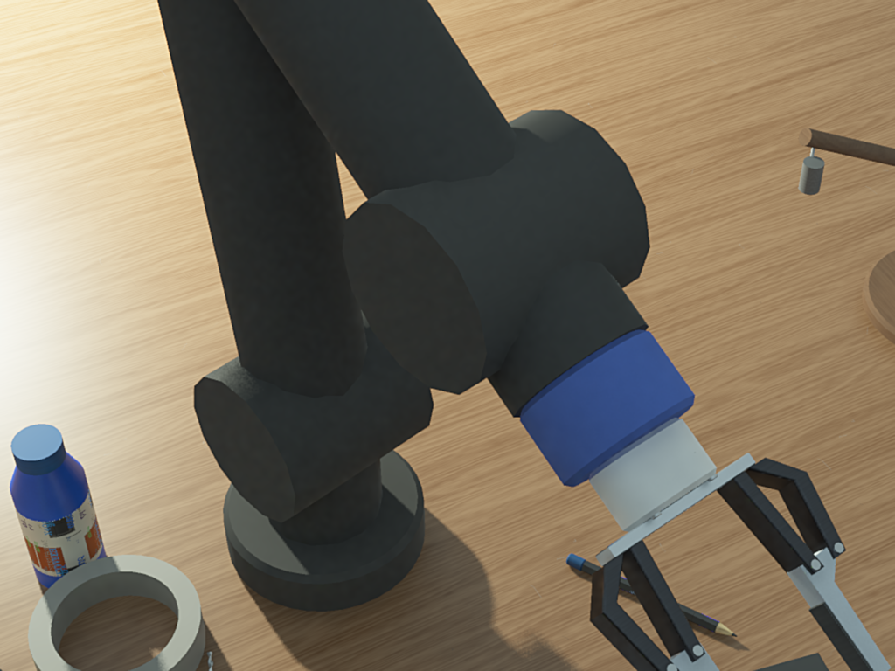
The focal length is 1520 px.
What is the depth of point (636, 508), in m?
0.664
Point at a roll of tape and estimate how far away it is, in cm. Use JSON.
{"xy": [115, 584], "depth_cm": 94.4}
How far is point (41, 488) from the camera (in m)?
0.900
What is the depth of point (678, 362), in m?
1.104
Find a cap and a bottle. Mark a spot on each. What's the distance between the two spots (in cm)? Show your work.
Cap: at (811, 175), depth ≈ 98.0 cm
Bottle: at (52, 504), depth ≈ 90.4 cm
Gap across the image ≈ 51.2 cm
Depth gap = 98.0 - 90.4 = 7.6 cm
Straight-line distance = sqrt(gap across the image^2 + depth gap^2) = sqrt(51.2^2 + 7.6^2) = 51.8 cm
